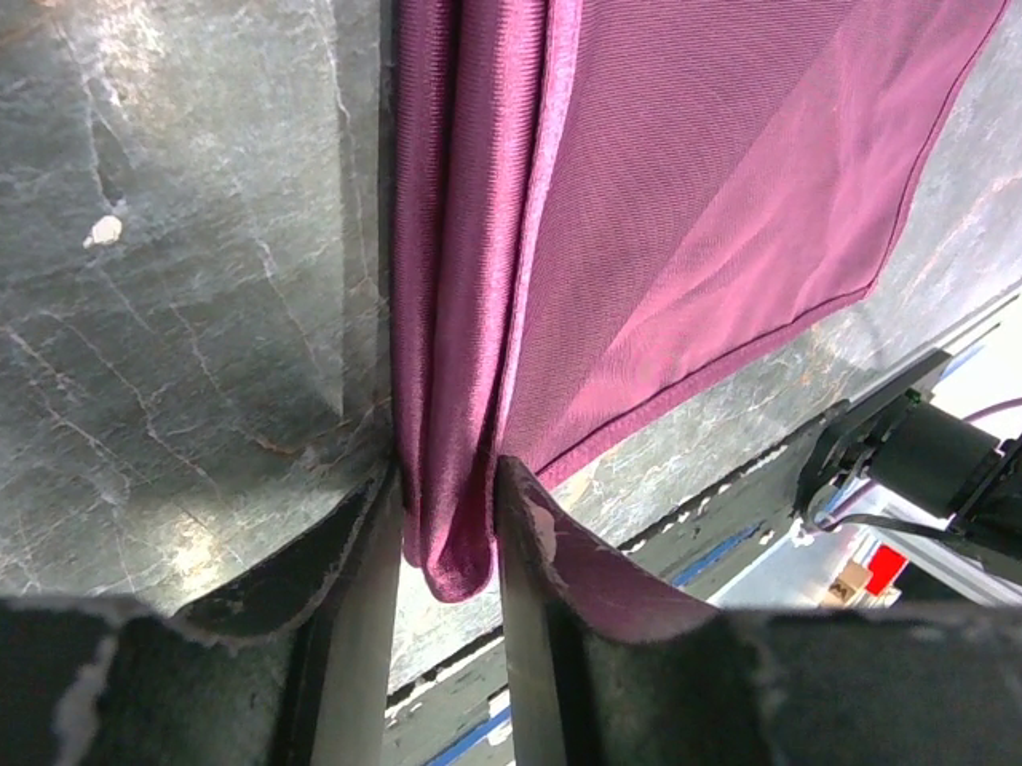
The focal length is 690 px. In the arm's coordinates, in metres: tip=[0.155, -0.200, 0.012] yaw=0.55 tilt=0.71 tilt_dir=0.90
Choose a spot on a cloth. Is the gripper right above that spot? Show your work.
Cloth: pixel (660, 152)
Going straight down, the gripper lands at: (444, 471)
Error right in the picture ≈ 0.063 m
Error up in the picture ≈ 0.055 m
Picture right, in the arm's axes = (cos(yaw), sin(yaw)) = (cos(0.55), sin(0.55)) = (0.853, 0.523)
Picture up, in the arm's axes = (-sin(yaw), cos(yaw)) = (-0.523, 0.853)
Move = error right × picture right + error up × picture up = 0.063 × (0.853, 0.523) + 0.055 × (-0.523, 0.853) = (0.025, 0.080) m
Goal = tip + move = (0.155, -0.200) + (0.025, 0.080) = (0.180, -0.120) m
Length of the move = √(0.025² + 0.080²) = 0.084 m
Lined up (within 0.02 m)? 0.084 ≥ 0.02, so no
